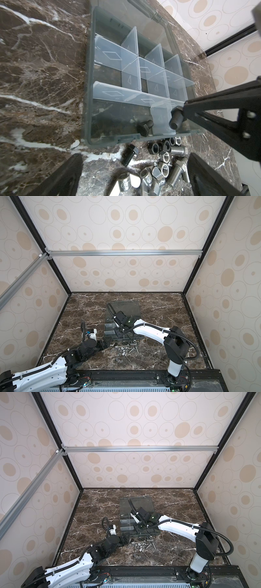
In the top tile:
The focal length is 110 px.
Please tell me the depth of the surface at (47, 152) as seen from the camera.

The depth is 13.4 cm.

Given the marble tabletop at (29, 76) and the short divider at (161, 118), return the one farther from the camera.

The short divider is farther.

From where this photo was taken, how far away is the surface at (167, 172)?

That's 21.9 cm.

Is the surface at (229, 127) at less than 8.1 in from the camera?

yes

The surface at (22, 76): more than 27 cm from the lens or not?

no

